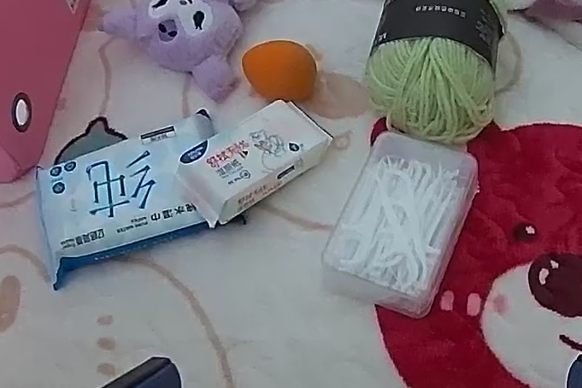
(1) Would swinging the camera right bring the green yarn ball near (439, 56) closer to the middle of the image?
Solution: yes
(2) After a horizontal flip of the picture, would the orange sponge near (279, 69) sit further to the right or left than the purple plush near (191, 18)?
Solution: left
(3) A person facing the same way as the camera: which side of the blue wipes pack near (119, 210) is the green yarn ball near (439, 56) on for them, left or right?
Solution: right
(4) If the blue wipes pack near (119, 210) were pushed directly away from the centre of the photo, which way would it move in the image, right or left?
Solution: left
